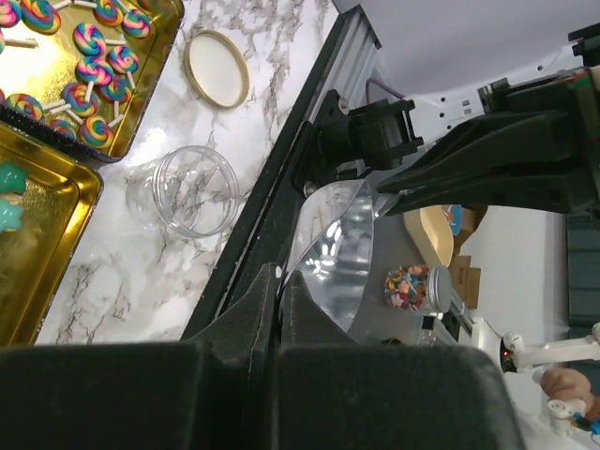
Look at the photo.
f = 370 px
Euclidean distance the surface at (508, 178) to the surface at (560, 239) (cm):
253.3
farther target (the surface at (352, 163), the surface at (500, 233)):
surface at (500, 233)
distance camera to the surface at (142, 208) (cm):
34.5
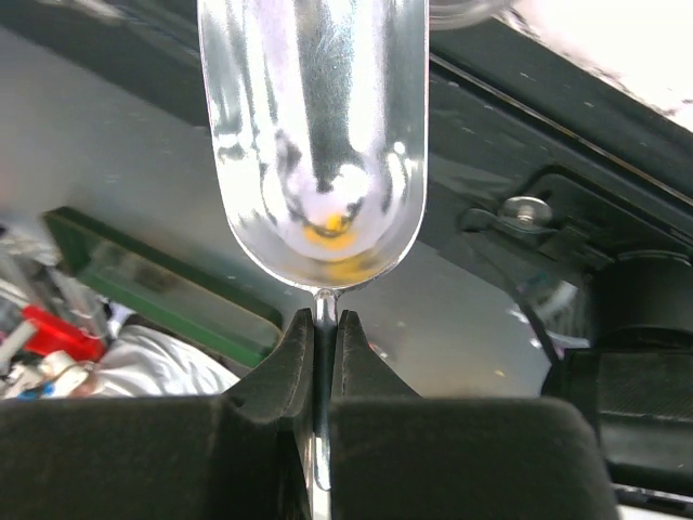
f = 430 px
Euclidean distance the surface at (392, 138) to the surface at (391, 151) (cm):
0.3
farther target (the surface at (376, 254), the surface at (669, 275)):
surface at (669, 275)
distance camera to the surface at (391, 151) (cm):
11.1
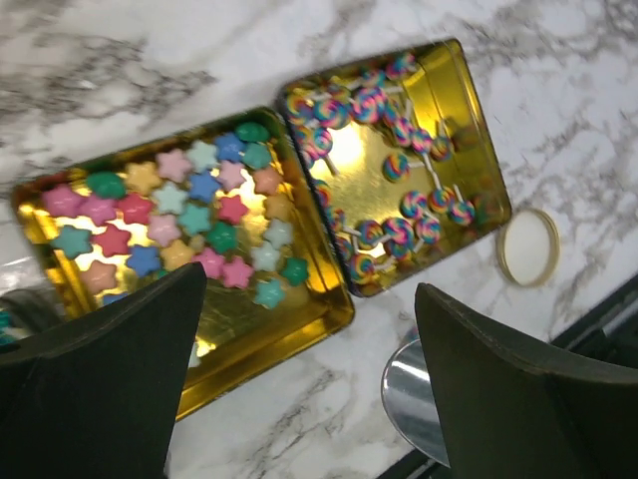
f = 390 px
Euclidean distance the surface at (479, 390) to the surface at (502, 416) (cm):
1.1
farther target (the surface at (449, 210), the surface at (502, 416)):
surface at (449, 210)
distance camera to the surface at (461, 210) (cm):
37.9
